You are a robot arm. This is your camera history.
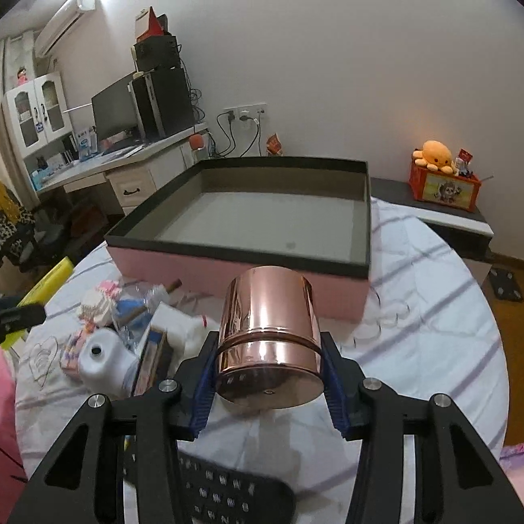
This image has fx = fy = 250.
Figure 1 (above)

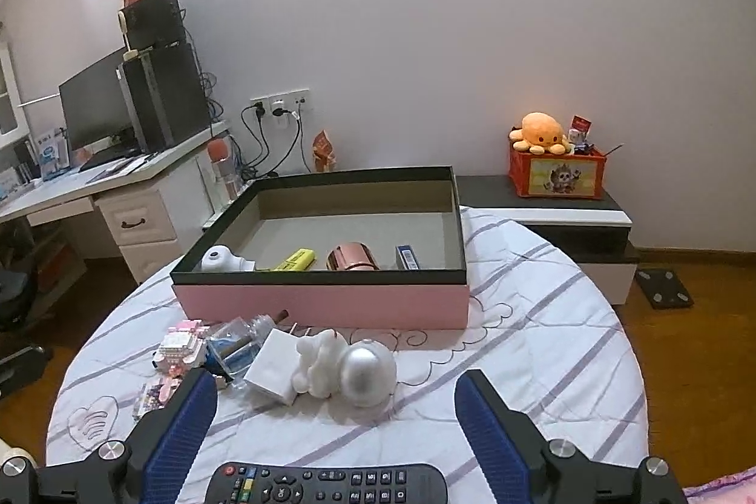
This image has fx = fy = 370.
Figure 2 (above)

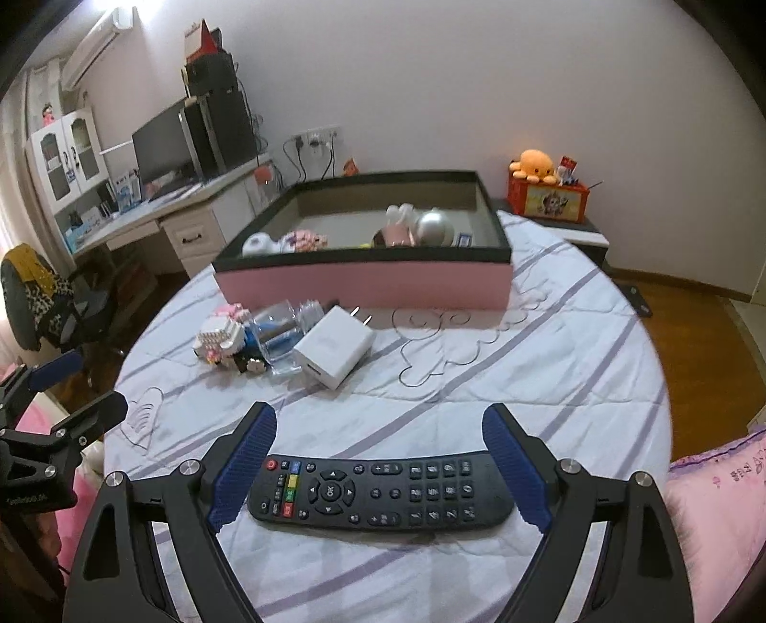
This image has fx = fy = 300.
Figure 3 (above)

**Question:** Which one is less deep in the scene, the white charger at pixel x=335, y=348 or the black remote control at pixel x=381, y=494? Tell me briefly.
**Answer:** The nearer one is the black remote control.

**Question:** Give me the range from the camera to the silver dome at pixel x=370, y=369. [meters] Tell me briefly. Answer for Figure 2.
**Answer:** Looks like 0.246 m.

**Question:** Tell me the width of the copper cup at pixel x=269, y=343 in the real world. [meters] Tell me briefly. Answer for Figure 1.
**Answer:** My estimate is 0.040 m.

